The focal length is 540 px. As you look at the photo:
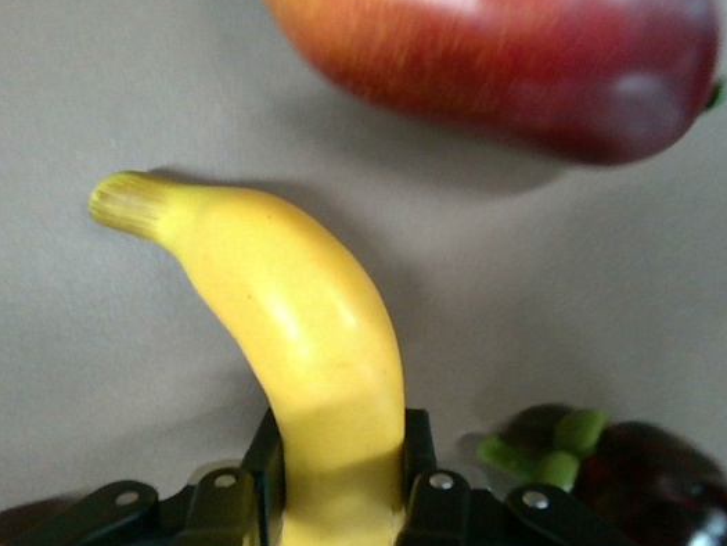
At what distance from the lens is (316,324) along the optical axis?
0.133m

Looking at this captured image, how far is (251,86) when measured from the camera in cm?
16.0

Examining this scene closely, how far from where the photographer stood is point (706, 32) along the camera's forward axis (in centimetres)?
11.6

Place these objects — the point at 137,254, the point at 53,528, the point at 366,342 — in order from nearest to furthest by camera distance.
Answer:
the point at 53,528 < the point at 366,342 < the point at 137,254

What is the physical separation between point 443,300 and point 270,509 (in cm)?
8.0

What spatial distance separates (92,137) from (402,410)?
0.401ft

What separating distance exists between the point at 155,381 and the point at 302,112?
3.89 inches

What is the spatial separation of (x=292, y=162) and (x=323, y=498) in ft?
0.313

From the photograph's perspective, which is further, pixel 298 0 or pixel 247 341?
pixel 247 341

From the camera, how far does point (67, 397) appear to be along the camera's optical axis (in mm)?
179

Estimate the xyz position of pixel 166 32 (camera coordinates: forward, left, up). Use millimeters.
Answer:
(157, 58, 71)

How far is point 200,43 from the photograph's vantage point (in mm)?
157

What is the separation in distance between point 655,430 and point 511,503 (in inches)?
2.74

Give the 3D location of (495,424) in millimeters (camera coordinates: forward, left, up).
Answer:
(181, -44, -51)

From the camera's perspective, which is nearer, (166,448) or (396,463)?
(396,463)

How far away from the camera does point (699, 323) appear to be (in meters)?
0.175

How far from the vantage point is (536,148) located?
13.2cm

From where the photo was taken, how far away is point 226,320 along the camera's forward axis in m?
0.144

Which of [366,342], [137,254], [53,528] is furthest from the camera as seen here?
[137,254]

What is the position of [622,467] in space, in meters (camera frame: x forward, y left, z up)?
(0.145, -0.071, -0.053)

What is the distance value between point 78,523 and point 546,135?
12.7cm

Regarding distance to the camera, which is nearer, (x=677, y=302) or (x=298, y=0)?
(x=298, y=0)

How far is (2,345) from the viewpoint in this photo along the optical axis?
0.175 meters
